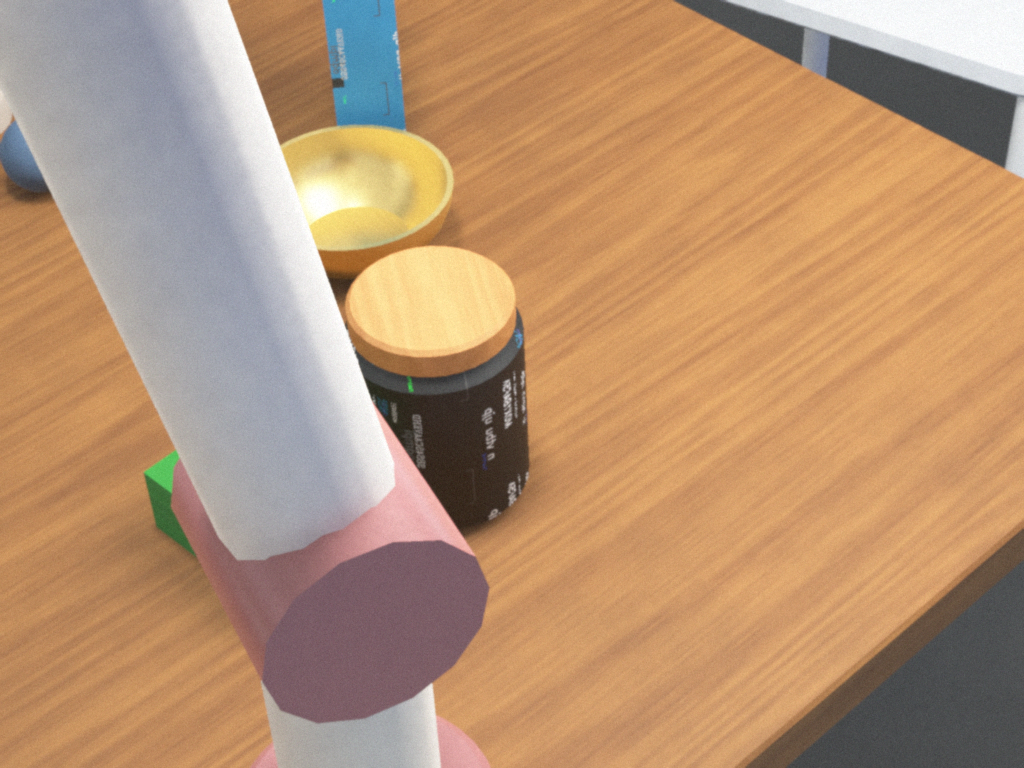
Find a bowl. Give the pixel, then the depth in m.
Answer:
[368, 193], 1.009 m

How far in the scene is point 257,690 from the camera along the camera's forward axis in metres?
0.778

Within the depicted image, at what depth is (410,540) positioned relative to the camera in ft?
1.815

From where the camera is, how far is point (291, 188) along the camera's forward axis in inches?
19.54

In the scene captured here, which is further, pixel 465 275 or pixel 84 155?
pixel 465 275

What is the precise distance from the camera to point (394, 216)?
100.1 cm

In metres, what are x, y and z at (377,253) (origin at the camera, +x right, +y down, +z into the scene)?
(-0.066, -0.064, 0.930)

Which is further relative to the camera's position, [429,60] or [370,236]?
[429,60]

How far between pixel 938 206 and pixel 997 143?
49.75 inches

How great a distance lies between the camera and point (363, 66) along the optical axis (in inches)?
38.83

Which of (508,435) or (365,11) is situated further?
(365,11)

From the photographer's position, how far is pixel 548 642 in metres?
0.791

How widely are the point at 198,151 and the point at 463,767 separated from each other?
1.070ft

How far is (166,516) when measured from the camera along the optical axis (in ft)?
2.731

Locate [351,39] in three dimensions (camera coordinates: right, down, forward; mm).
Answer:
(-83, -177, 975)

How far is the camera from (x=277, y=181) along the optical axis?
481mm

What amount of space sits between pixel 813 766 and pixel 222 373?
3.831ft
